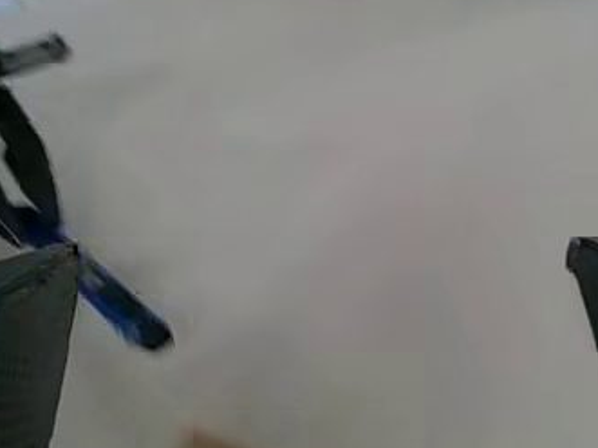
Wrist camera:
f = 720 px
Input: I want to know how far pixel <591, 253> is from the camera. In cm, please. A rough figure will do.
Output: 10
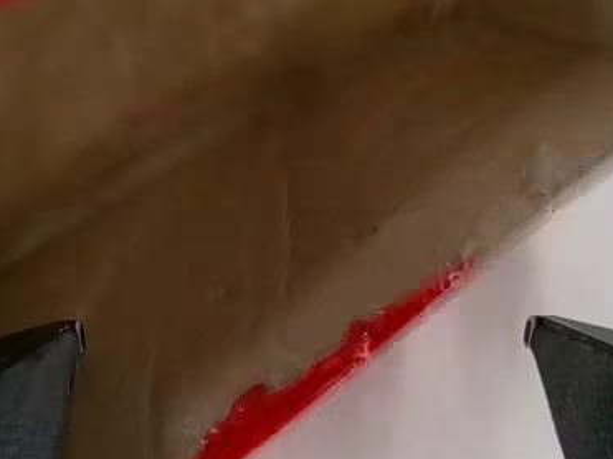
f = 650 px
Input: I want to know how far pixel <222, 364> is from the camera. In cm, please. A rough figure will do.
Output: 9
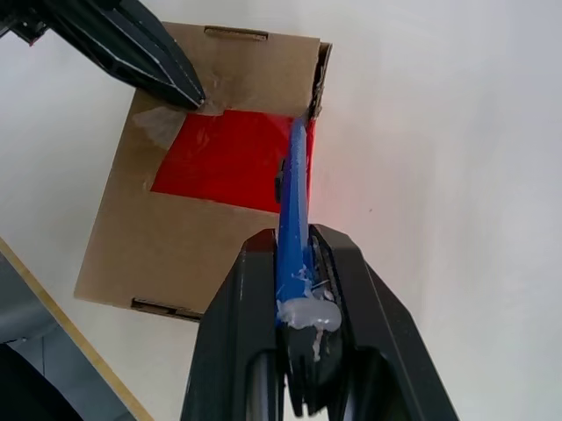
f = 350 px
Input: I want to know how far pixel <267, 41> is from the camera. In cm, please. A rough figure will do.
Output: 17
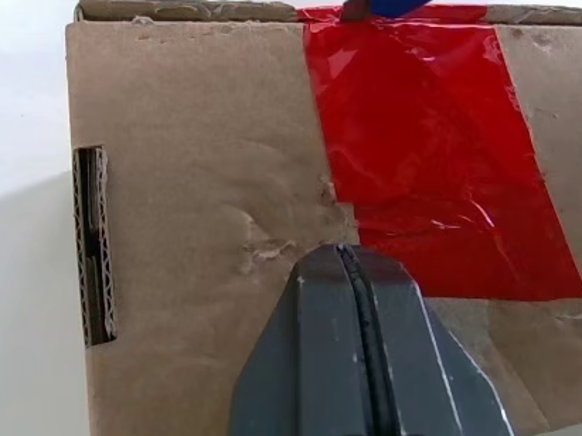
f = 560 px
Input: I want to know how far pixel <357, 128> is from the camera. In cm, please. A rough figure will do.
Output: 12
